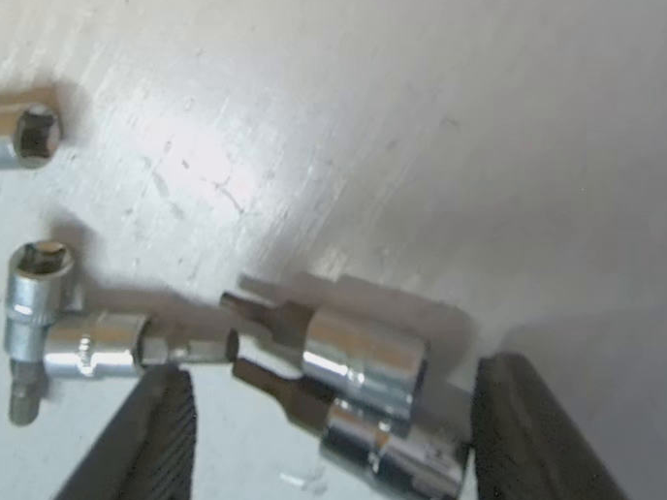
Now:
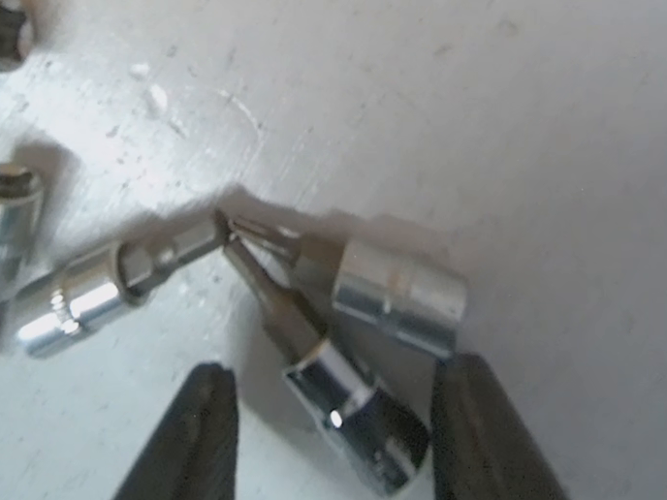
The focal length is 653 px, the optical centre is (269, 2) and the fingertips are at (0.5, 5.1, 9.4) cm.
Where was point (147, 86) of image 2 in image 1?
[151, 176]
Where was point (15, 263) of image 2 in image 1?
[50, 327]
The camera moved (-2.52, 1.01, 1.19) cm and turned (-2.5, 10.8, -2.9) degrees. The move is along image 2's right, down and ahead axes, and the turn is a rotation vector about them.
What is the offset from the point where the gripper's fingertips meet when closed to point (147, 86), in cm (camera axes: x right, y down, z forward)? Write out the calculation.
Match in image 1: (151, 176)
Lens distortion: small
With the camera's turn undone = (151, 176) rotated by (2.5, -10.8, 2.9) degrees = (11, 145)
Shift in x = 11 − 147 = -136 px
Pixels from centre = 11 − 269 = -258 px
Depth = (focal length × move right − pixels from centre × move ahead) / shift = (653 × (-2.52) − (-258) × 1.19) / (-136) = (-1645.56 − (-307.02)) / (-136) = -1338.54 / (-136) = 9.8 cm
Right of the camera = (x − centre x) × depth / focal length = (147 − 269) × 9.8 / 653 = -1.8 cm
Down from the camera = (y − centre y) × depth / focal length = (86 − 2) × 9.8 / 653 = 1.3 cm
Offset = (right, down, depth) − fingertips = (-1.8, 1.3, 9.8) − (0.5, 5.1, 9.4) = (-2.3, -3.8, 0.4) cm
Between the fingers? no
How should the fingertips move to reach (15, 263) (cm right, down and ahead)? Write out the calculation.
Match in image 1: (50, 327)
Lens distortion: small
With the camera's turn undone = (50, 327) rotated by (2.5, -10.8, 2.9) degrees = (-109, 304)
Shift in x = -109 − 15 = -124 px
Pixels from centre = -109 − 269 = -378 px
Depth = (focal length × move right − pixels from centre × move ahead) / shift = (653 × (-2.52) − (-378) × 1.19) / (-124) = (-1645.56 − (-449.82)) / (-124) = -1195.74 / (-124) = 9.6 cm
Right of the camera ≈ -3.8 cm
Down from the camera ≈ 3.6 cm
Offset = (right, down, depth) − fingertips = (-3.8, 3.6, 9.6) − (0.5, 5.1, 9.4) = (-4.3, -1.5, 0.2) cm
Between the fingers? maybe
